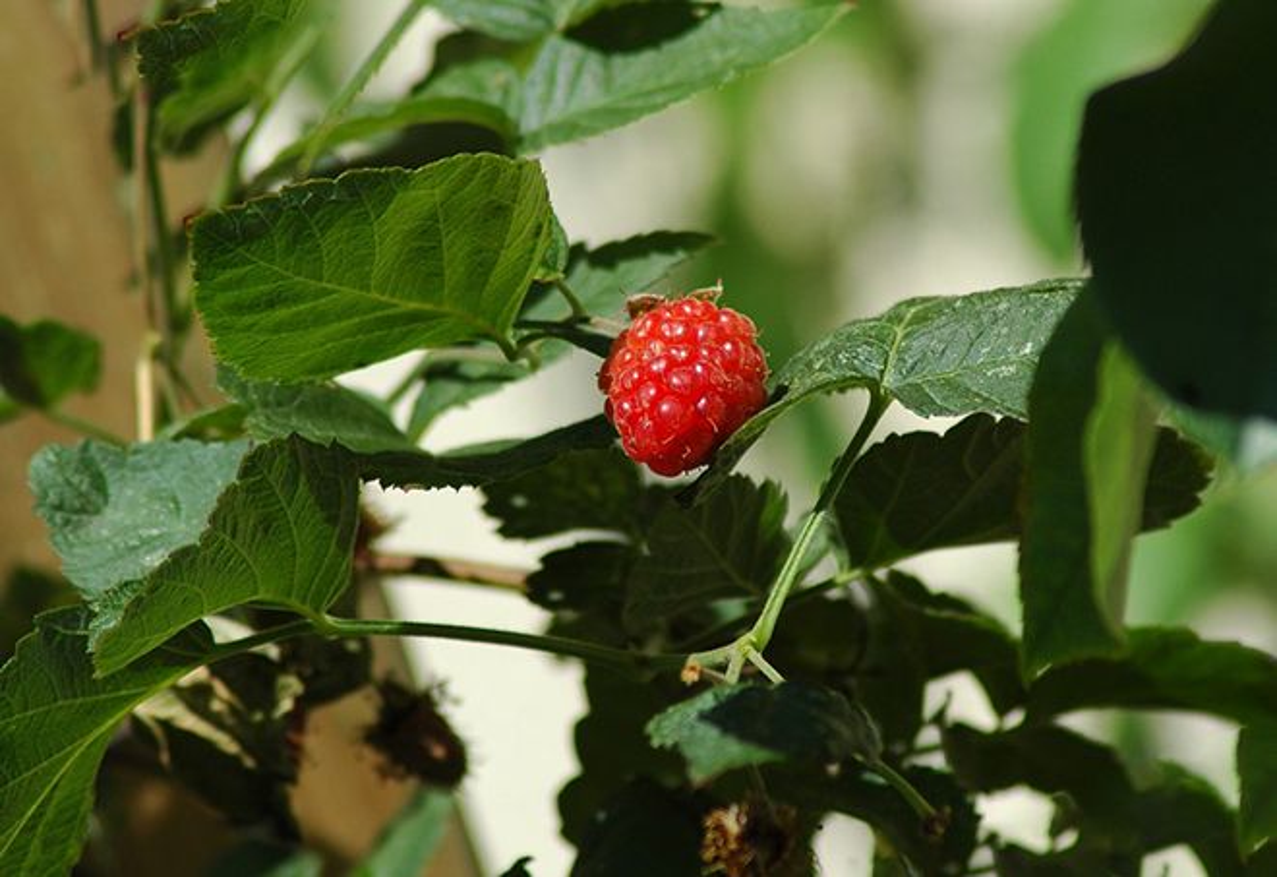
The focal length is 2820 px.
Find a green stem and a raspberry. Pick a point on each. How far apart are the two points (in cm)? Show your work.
Green stem: pixel (498, 637), depth ≈ 29.8 cm
Raspberry: pixel (682, 382), depth ≈ 29.0 cm
Offset across the image ≈ 3.3 cm
Depth offset = 29.8 - 29.0 = 0.8 cm
Straight-line distance = √(offset across the image² + depth offset²) = √(3.3² + 0.8²) = 3.4 cm
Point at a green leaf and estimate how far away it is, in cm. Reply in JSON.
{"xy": [921, 359], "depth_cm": 28.5}
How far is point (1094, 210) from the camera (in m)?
0.23
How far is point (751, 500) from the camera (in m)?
0.32
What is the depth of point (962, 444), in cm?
30.6
